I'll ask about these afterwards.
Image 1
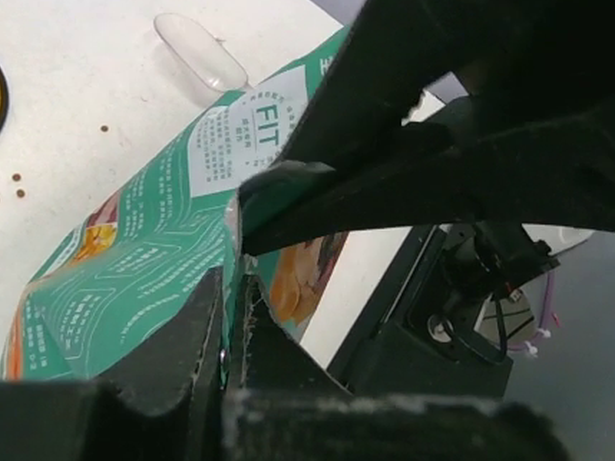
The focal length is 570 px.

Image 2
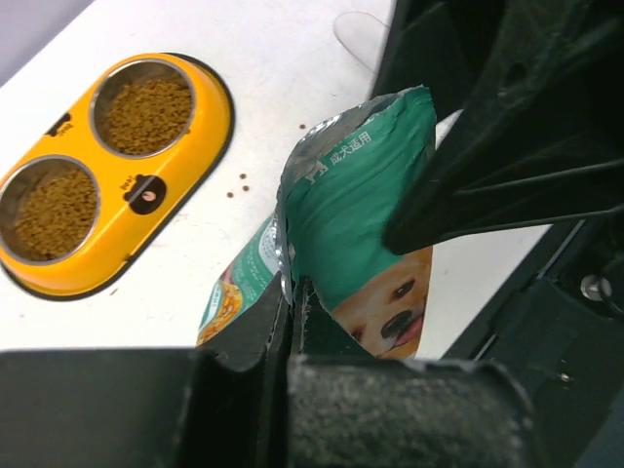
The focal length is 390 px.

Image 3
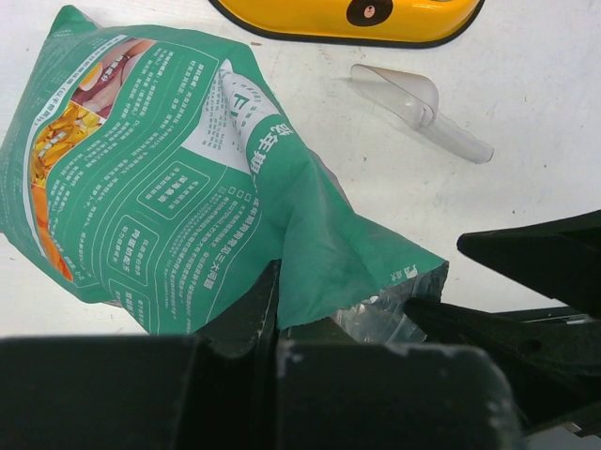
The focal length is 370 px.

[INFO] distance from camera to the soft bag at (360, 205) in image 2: 14.5 centimeters.
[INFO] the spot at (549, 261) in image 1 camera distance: 53.1 centimeters.
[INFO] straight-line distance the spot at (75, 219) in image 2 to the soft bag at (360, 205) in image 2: 43.9 centimeters.
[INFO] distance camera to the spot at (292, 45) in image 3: 42.4 centimeters.
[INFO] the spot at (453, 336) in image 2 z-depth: 43.8 centimeters.
